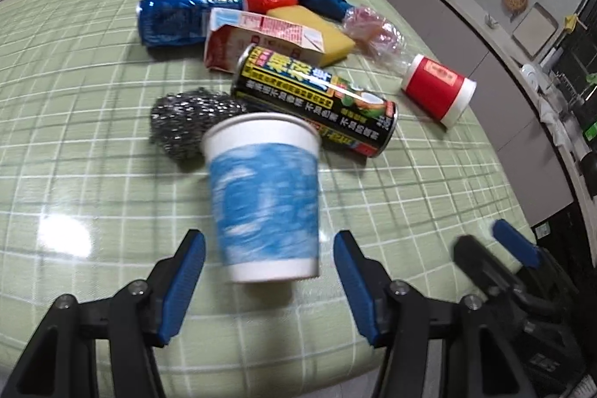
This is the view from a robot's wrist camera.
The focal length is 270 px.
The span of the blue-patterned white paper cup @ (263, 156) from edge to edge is 2.3in.
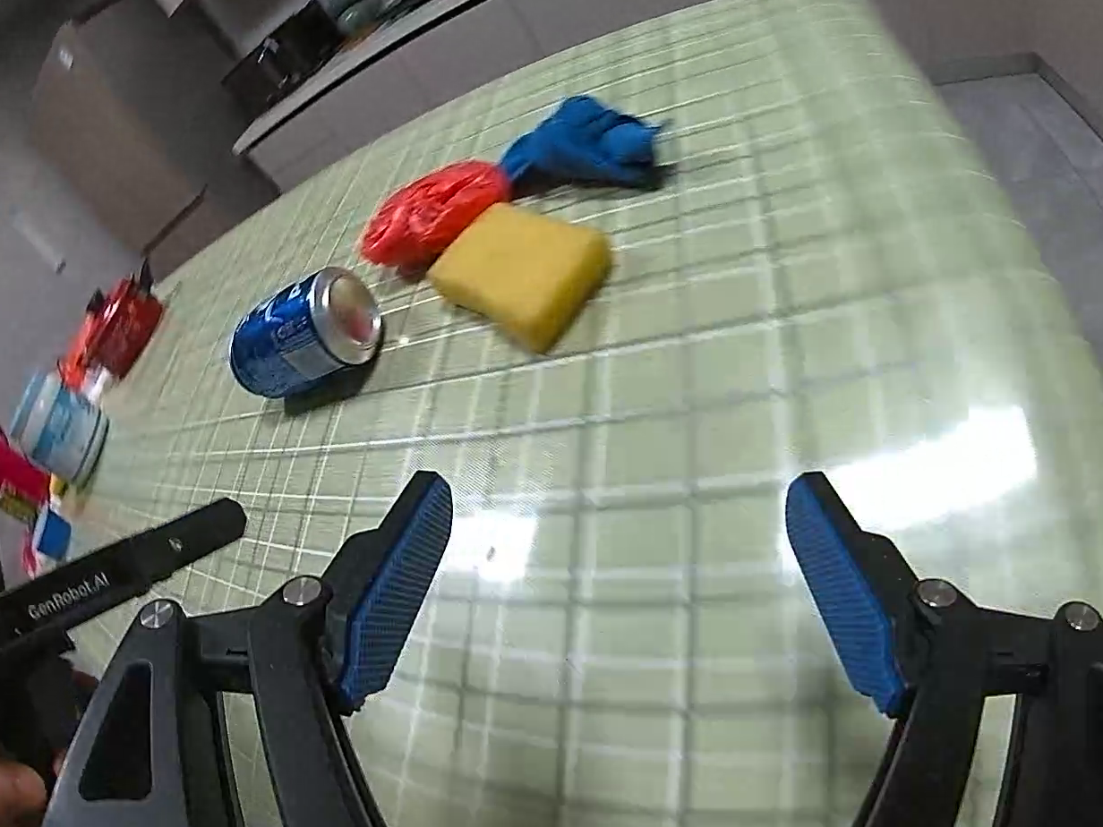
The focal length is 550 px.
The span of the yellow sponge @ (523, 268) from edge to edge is 2.5in.
